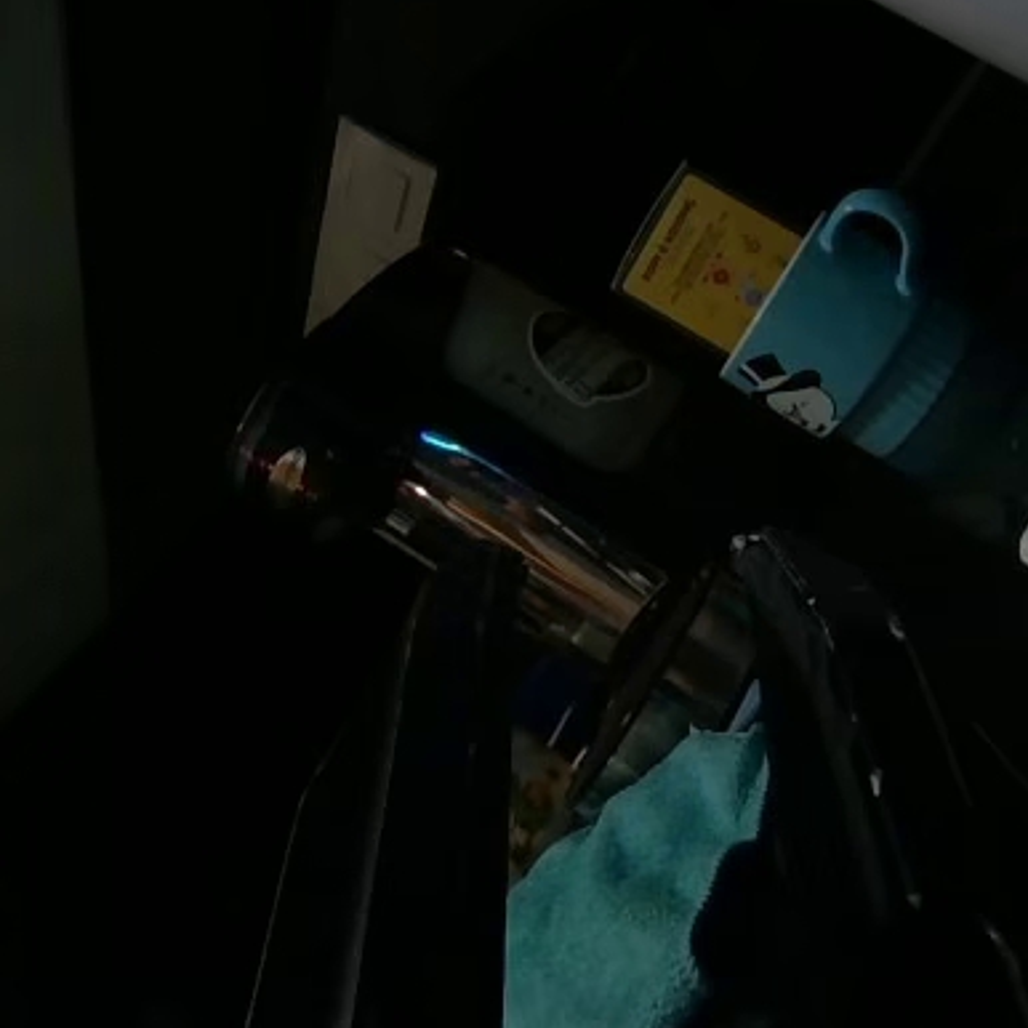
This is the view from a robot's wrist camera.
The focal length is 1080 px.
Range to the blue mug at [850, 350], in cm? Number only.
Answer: 45.7
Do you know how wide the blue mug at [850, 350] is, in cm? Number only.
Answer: 8.3
